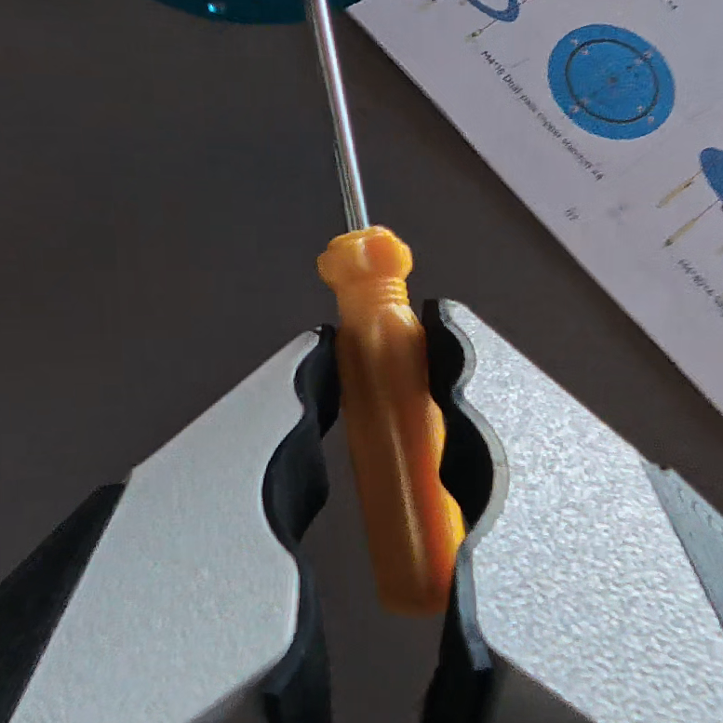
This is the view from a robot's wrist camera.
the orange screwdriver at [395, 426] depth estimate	12.9 centimeters.
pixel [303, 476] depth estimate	10.4 centimeters.
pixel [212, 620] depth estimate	7.5 centimeters.
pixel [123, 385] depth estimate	18.8 centimeters.
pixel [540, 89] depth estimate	22.3 centimeters.
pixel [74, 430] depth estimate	18.4 centimeters.
